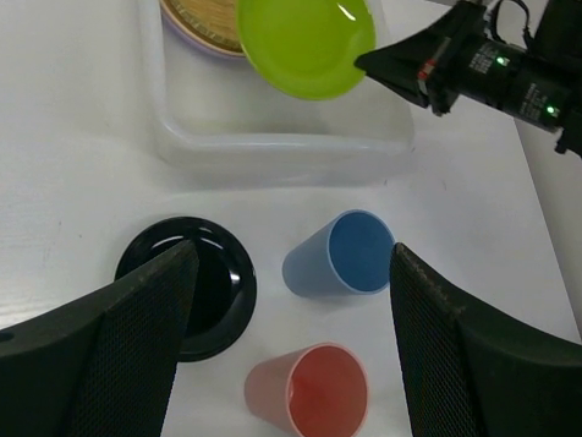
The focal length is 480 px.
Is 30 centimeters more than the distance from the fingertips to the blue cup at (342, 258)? No.
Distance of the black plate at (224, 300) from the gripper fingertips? About 39.0 centimeters.
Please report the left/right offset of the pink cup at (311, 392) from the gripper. 0.7 centimeters to the right.
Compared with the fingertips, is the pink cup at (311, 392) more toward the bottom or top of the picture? Bottom.
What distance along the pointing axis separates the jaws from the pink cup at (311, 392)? About 7.7 centimeters.
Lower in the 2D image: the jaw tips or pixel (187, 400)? Pixel (187, 400).
